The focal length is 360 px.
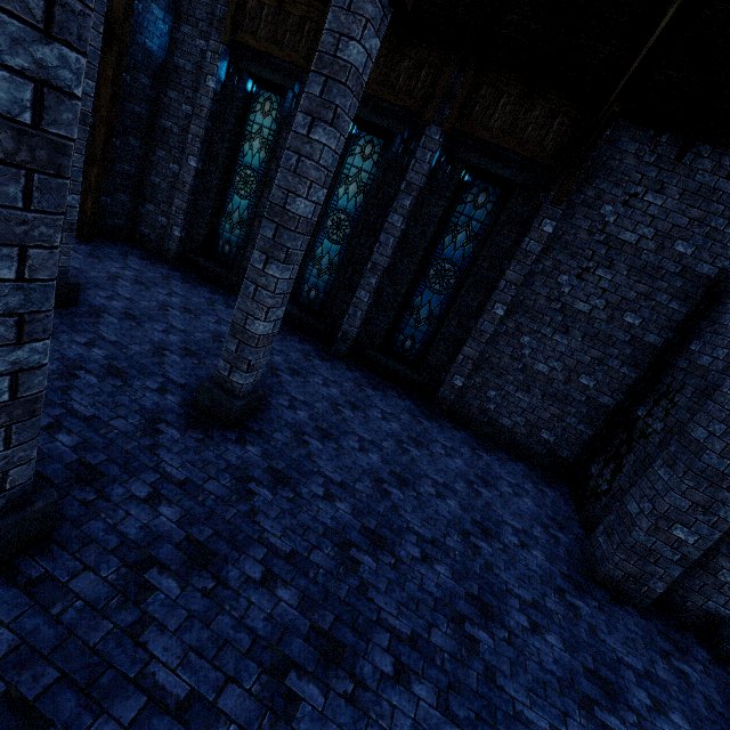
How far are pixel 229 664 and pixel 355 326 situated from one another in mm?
7466

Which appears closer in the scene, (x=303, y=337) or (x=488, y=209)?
(x=488, y=209)

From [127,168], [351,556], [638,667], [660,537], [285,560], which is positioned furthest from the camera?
[127,168]

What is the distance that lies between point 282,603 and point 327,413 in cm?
377

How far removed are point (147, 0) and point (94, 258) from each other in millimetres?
6181

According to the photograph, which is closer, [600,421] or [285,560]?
[285,560]

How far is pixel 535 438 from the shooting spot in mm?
8789

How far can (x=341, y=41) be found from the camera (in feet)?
12.6

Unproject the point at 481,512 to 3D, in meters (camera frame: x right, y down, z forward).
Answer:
(1.99, 2.51, 6.20)

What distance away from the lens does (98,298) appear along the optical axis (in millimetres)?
7266

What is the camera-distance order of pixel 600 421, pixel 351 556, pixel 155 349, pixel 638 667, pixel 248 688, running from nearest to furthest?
pixel 248 688, pixel 351 556, pixel 638 667, pixel 155 349, pixel 600 421

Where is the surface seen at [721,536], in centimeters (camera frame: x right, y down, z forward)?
(523, 252, 535)

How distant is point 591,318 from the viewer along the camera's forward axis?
310 inches

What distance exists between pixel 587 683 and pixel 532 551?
1836 millimetres

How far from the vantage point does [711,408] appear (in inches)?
209

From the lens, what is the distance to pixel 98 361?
18.2ft

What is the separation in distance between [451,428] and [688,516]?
14.6 feet

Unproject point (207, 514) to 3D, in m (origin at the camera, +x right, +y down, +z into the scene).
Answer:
(-1.73, 1.64, 3.99)

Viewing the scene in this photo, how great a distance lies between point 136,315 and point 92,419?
136 inches

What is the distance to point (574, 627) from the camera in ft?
15.6

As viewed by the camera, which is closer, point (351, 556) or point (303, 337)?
point (351, 556)

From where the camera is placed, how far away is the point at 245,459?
16.4 ft

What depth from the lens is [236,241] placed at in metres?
10.6
